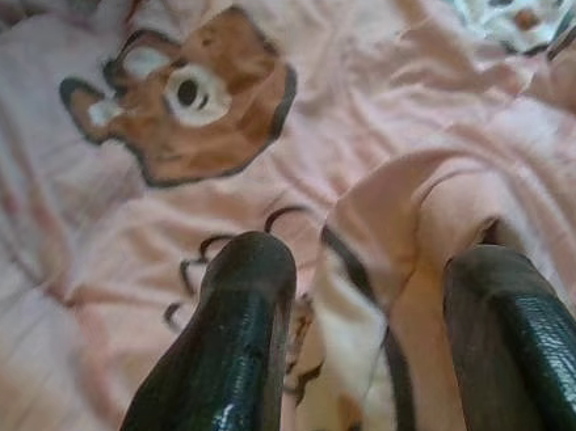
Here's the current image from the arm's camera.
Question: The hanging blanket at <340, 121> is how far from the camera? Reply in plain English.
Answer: Looks like 40.5 cm.

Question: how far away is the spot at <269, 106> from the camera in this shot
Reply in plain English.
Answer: 41.6 cm, roughly.

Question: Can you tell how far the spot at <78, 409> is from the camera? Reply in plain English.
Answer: Estimated at 24.1 cm.

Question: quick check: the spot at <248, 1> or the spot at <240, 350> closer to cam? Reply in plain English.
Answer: The spot at <240, 350>, I think.

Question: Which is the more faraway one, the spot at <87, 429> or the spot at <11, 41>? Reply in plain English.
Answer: The spot at <11, 41> is the more distant one.

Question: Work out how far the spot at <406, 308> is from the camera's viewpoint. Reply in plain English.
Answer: Close to 25.3 cm.

